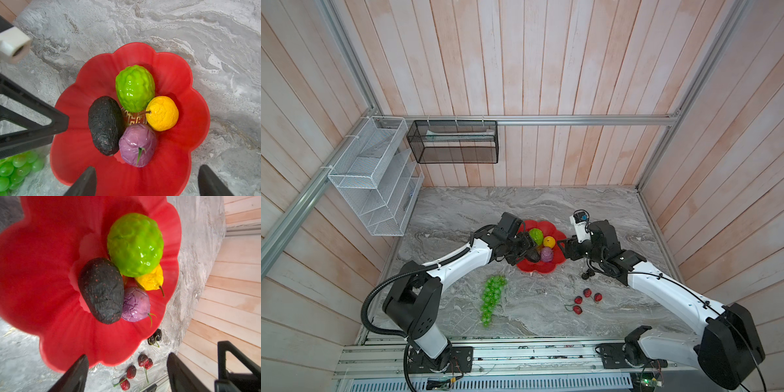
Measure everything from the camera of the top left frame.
Quick one: fingertip distance to the fruit bowl seen at (80, 166)? In millimeters, please. Reply in plain English.
Answer: Looks like 177 mm.
Forward gap along the gripper's axis between gripper tips and the small yellow fruit seen at (162, 113)? In millimeters, please. Reply in plain English.
Answer: Looks like 119 mm.
How far does the arm still need to advance before the fingertips are even with the dark oval avocado seen at (105, 125)? In millimeters, please. Reply in plain English.
Answer: About 122 mm, forward only.
Should you shift left or right to be lined up with the small yellow fruit seen at (162, 113)? Reply in plain English.
Answer: My answer: right.
Which is nearer to the fingers' tips: the bumpy lime-green ball seen at (135, 88) or the purple round fruit seen at (137, 145)? Reply in plain English.
Answer: Nearer: the purple round fruit
What left-right shift would put the TCP in line with the dark oval avocado seen at (105, 125)? In millimeters, please. Reply in plain English.
Answer: Looks like 59 mm to the left.
